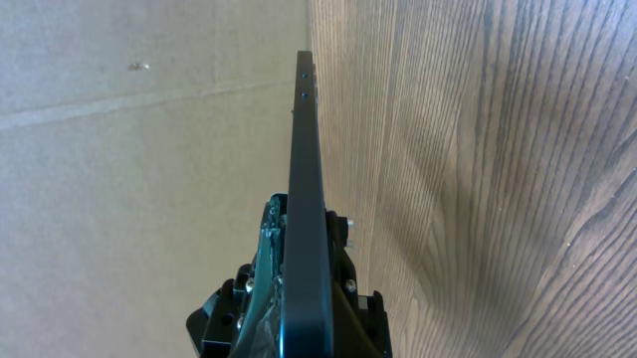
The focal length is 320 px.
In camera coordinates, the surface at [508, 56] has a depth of 10 inches.
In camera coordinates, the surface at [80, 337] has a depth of 18 inches.
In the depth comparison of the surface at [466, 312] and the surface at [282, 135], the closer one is the surface at [466, 312].
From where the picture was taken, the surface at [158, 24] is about 14 inches away.
